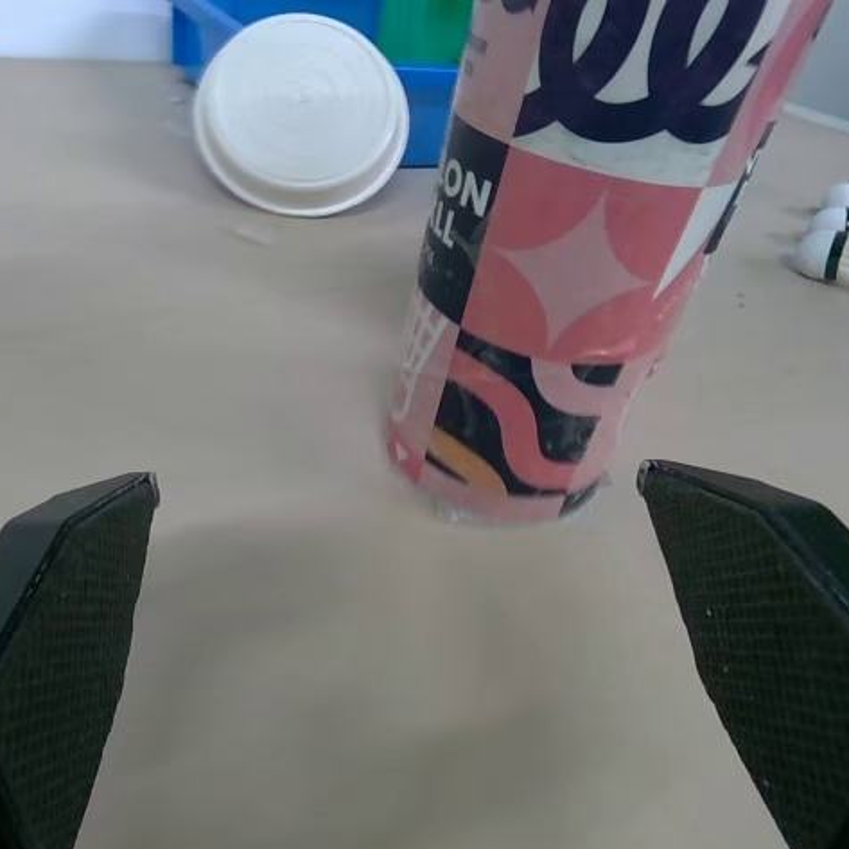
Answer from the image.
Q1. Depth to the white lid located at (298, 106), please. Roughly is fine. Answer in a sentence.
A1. The camera is separated from the white lid located at (298, 106) by 13 inches.

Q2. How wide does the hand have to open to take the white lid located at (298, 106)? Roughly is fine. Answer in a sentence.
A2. Measured across, the white lid located at (298, 106) comes to 4 inches.

